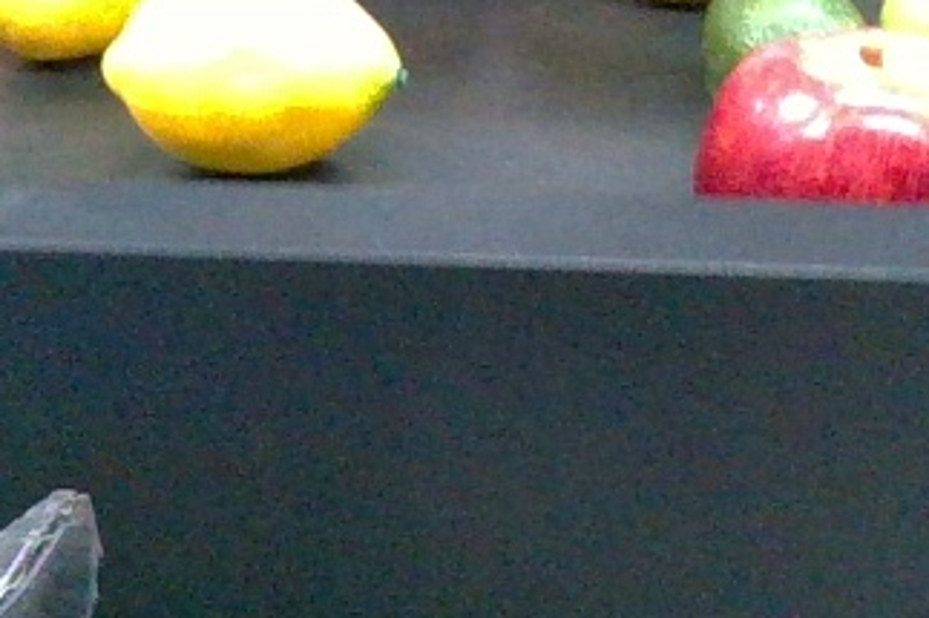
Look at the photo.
| the red apple left/right of gripper | right |
| hand lateral shift for the lemon | 3 inches to the left |
| the red apple distance along gripper axis | 7 inches |
